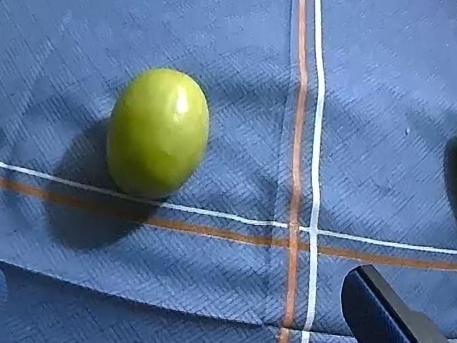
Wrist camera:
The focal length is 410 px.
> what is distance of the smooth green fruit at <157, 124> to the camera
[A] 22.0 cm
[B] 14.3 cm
B
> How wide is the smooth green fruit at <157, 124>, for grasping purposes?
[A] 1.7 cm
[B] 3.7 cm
B
